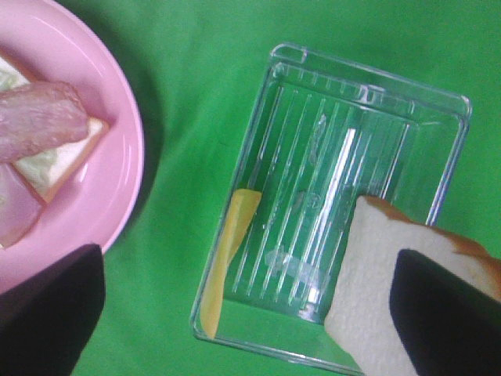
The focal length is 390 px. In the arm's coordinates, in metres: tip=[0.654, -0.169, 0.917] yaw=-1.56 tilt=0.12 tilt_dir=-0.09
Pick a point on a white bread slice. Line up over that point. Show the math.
White bread slice: pixel (358, 321)
Spot straight below the gripper: (242, 159)
Error right in the picture ≈ 0.076 m
Error up in the picture ≈ -0.097 m
Picture right, in the arm's axes = (cos(yaw), sin(yaw)) = (cos(-1.56), sin(-1.56)) = (0.011, -1.000)
Picture up, in the arm's axes = (-sin(yaw), cos(yaw)) = (1.000, 0.011)
Move = error right * picture right + error up * picture up = 0.076 * (0.011, -1.000) + (-0.097) * (1.000, 0.011) = (-0.096, -0.077) m
New position = tip + move = (0.654, -0.169) + (-0.096, -0.077) = (0.558, -0.246) m
Distance to move = sqrt((-0.096)^2 + (-0.077)^2) = 0.123 m
Lined up already (within 0.02 m)? 0.123 >= 0.02, so no
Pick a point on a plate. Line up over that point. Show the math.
Plate: pixel (45, 37)
Spot straight below the gripper: (242, 159)
Error right in the picture ≈ -0.132 m
Error up in the picture ≈ 0.082 m
Picture right, in the arm's axes = (cos(yaw), sin(yaw)) = (cos(-1.56), sin(-1.56)) = (0.011, -1.000)
Picture up, in the arm's axes = (-sin(yaw), cos(yaw)) = (1.000, 0.011)
Move = error right * picture right + error up * picture up = -0.132 * (0.011, -1.000) + 0.082 * (1.000, 0.011) = (0.081, 0.133) m
New position = tip + move = (0.654, -0.169) + (0.081, 0.133) = (0.735, -0.036) m
Distance to move = sqrt(0.081^2 + 0.133^2) = 0.156 m
Lined up already (within 0.02 m)? 0.156 >= 0.02, so no
